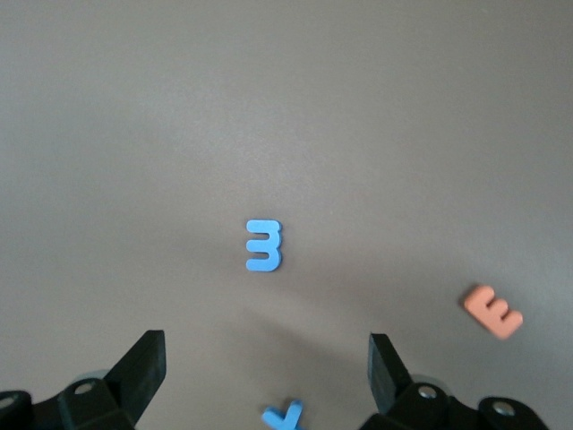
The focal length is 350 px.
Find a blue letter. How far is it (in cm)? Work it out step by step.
Pixel: (269, 227)
Edges: (246, 245), (279, 245)
Apparent span = 279 - 246 = 33 px
Actual span ≈ 2.4 cm
Distance = focal length × actual span / apparent span = 350 × 2.4 / 33 = 25.5 cm
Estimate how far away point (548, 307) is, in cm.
22.9
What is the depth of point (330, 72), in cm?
24.8
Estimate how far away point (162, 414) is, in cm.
26.7
